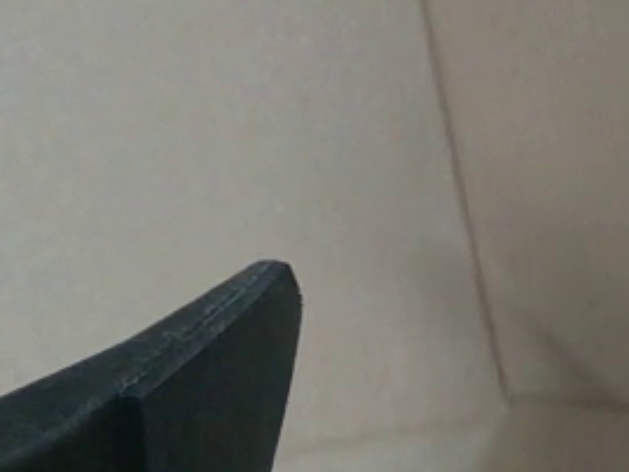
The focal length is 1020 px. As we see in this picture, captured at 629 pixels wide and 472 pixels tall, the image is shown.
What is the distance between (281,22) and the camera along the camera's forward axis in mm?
203

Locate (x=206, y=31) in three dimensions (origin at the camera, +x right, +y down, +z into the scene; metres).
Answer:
(-0.020, -0.040, 0.206)

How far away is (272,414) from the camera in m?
0.141

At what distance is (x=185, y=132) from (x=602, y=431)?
0.325ft

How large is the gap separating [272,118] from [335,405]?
0.059 m

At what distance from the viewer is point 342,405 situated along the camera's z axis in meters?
0.212

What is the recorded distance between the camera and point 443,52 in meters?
0.197

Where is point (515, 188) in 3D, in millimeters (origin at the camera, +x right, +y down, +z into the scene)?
(39, -9, 194)

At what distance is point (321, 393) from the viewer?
8.37 inches

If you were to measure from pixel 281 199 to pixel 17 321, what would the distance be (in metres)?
0.058

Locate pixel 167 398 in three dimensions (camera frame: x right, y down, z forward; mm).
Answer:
(-14, 16, 106)

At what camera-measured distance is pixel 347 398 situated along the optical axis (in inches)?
8.34

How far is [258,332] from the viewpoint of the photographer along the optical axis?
0.135 m

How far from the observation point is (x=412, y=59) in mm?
199

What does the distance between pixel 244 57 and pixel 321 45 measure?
1.5 cm

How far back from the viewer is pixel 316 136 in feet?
0.673

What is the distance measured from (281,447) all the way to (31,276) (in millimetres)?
60
